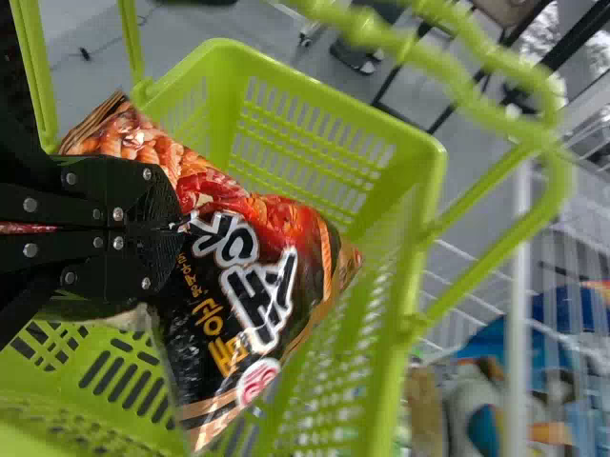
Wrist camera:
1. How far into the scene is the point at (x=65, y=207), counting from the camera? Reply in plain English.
The depth is 10.4 cm.
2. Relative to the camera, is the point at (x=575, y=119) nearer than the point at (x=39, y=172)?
Nope.
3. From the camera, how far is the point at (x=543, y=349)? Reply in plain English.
About 38.2 cm from the camera.
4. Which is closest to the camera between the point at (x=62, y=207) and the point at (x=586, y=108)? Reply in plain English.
The point at (x=62, y=207) is closer.
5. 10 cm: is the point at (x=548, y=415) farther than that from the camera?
Yep.
